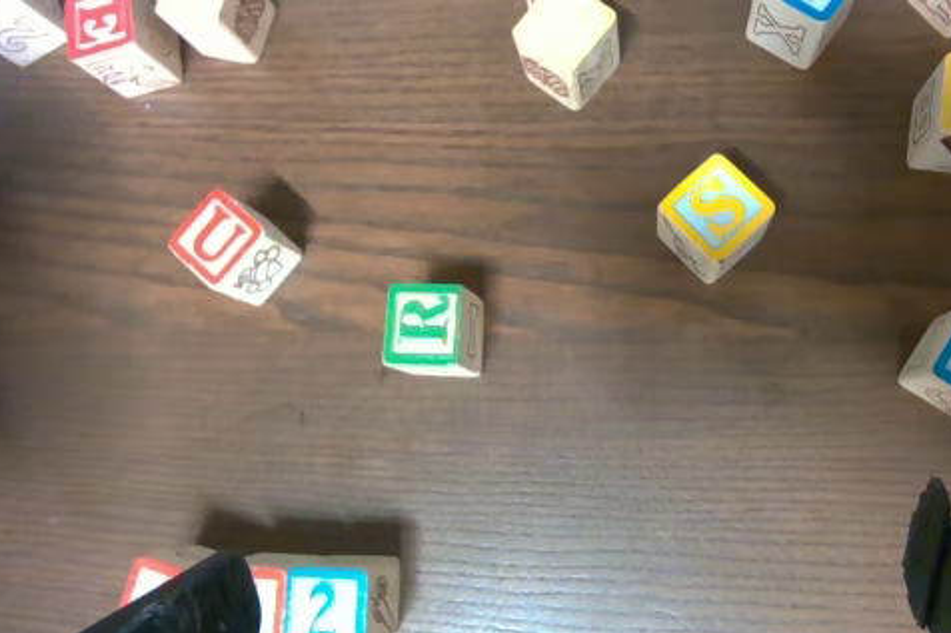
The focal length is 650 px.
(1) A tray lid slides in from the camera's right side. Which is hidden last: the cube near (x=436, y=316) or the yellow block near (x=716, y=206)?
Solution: The cube.
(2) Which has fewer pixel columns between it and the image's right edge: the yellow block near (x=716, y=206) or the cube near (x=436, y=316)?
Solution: The yellow block.
